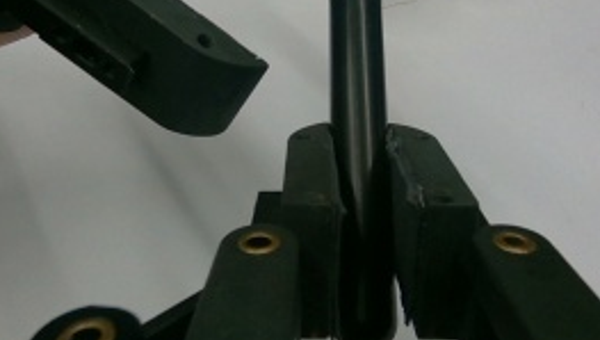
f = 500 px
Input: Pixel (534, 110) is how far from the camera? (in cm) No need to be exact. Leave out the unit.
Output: 25
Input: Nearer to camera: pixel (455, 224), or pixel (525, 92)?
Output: pixel (455, 224)
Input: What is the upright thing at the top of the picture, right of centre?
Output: A dark, smooth rod or tube.
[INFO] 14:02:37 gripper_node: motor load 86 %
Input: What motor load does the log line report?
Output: The log line reports a motor load of 86%.
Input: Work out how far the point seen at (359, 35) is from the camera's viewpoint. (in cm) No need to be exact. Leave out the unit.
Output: 11
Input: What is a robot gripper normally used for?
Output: Grasping and holding objects.
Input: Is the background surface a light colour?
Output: Yes, it's light grey.
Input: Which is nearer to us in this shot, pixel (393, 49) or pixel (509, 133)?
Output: pixel (509, 133)
